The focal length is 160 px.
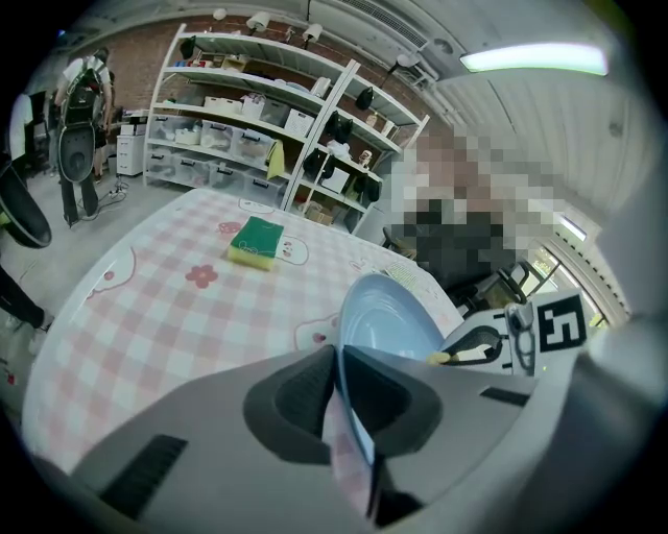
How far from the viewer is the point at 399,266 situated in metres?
0.430

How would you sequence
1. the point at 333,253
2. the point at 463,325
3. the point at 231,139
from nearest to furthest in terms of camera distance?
the point at 463,325, the point at 333,253, the point at 231,139

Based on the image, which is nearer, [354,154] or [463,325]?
[463,325]

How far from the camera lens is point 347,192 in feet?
6.179

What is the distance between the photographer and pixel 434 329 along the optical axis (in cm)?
20.3

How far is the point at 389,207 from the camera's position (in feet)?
6.373

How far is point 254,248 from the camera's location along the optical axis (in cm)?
18.6

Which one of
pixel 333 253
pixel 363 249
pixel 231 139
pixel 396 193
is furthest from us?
pixel 396 193

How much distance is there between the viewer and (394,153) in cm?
163.0

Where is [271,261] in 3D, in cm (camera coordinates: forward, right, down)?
(19.7, -8.0, -0.8)

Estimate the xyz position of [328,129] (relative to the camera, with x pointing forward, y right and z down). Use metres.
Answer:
(1.238, -0.047, -1.347)

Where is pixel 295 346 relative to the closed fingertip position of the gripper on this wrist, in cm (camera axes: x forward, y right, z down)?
(3.8, -4.6, 2.8)

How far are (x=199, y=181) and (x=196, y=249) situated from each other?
6.522 ft

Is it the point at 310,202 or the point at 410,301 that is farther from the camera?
the point at 310,202

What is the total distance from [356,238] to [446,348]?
0.353 m

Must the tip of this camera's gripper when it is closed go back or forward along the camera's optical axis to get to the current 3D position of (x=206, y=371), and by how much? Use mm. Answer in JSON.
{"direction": "back", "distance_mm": 19}

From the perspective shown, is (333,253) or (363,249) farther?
(363,249)

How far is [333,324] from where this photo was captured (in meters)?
0.190

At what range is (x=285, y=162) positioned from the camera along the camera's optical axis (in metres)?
1.635

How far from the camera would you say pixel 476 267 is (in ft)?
2.178

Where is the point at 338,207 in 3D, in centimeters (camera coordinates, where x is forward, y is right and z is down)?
(226.0, 8.4, -90.8)

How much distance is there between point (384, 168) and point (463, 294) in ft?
5.605

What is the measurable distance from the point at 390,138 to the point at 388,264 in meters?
2.347

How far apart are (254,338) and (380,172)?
225.1cm

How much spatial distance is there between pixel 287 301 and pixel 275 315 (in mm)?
26

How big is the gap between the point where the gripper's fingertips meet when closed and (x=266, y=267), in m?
0.143

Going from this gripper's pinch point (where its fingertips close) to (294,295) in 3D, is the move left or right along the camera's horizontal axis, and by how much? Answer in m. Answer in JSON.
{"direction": "left", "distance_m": 0.057}
